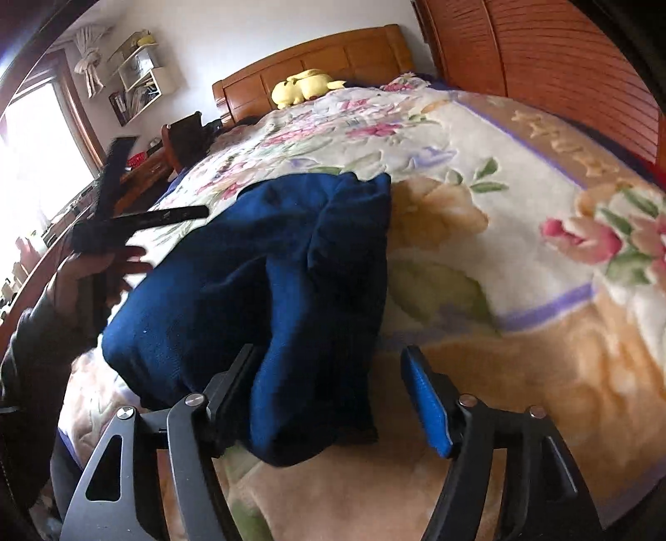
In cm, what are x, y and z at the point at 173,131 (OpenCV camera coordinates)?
(-85.8, -82.0, 101.5)

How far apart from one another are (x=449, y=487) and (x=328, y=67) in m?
1.839

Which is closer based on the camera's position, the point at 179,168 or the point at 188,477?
the point at 188,477

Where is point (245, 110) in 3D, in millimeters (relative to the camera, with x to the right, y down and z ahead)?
(-593, -1192, 1414)

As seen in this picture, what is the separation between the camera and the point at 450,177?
11.19 inches

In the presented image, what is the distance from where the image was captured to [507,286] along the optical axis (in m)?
0.155

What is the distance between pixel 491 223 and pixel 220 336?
0.240 m

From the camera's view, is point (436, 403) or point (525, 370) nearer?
point (436, 403)

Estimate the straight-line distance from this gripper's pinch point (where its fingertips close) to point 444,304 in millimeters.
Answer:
90

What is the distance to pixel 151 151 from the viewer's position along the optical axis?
5.288 ft

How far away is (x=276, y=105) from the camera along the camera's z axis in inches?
54.46

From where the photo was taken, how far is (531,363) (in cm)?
11.2

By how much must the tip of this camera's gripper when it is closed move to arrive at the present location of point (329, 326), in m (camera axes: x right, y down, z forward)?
(-0.002, -0.017, -0.012)

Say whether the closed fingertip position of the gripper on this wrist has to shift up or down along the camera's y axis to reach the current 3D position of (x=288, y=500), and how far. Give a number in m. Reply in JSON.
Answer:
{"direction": "down", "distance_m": 0.092}

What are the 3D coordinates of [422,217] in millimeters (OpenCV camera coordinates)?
(92, -66, 244)

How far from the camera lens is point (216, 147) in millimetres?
1361

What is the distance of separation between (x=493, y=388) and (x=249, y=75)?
1.989 m

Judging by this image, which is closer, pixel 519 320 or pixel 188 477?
pixel 188 477

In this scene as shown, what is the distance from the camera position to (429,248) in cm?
21.1

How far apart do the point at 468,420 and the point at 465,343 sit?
0.089 metres

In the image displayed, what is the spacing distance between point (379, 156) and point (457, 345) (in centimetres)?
36.5

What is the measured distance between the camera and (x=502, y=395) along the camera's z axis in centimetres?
10.8

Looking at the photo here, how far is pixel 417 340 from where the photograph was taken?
0.155 meters

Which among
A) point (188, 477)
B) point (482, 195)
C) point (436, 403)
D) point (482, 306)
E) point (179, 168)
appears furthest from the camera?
point (179, 168)

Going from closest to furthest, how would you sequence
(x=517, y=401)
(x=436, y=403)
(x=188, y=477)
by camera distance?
(x=188, y=477)
(x=436, y=403)
(x=517, y=401)

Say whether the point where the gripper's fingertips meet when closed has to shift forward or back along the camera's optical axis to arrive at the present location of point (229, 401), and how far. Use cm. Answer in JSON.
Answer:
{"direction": "back", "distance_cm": 5.5}

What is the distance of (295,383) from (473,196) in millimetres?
262
